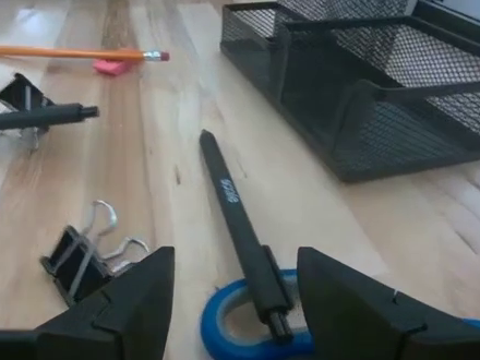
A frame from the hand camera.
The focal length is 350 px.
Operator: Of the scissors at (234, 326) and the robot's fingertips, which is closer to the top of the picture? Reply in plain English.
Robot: The robot's fingertips are nearer the top of the picture than the scissors at (234, 326).
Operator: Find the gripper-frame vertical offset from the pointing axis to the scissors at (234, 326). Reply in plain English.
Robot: The up/down move of the end effector in its own frame that lines it up with the scissors at (234, 326) is 1.3 inches down.
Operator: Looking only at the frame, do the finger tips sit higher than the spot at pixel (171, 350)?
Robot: Yes.
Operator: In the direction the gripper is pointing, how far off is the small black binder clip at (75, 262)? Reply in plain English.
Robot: In the pointing direction, the distance still to close between the jaws and the small black binder clip at (75, 262) is 0.9 inches.
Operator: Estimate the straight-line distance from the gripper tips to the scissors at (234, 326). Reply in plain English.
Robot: The straight-line distance between the gripper tips and the scissors at (234, 326) is 1.4 inches.
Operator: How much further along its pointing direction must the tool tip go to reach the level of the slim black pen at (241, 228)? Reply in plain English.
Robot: In the pointing direction, the distance still to close between the jaws and the slim black pen at (241, 228) is 1.3 inches.
